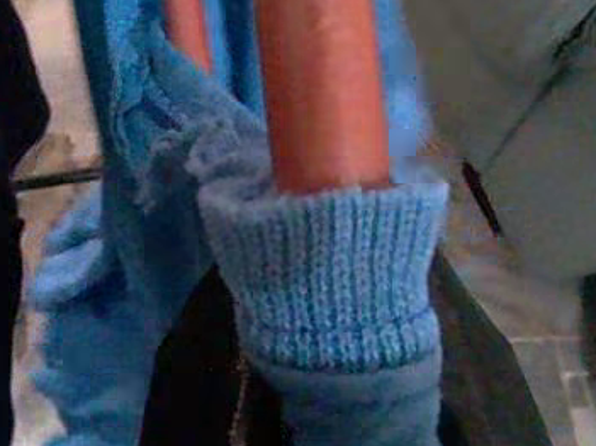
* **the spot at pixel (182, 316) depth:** 0.076m
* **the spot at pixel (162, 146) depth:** 0.101m
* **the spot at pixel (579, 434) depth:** 0.755m
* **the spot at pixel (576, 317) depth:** 0.818m
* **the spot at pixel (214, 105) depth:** 0.098m
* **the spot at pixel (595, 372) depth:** 0.794m
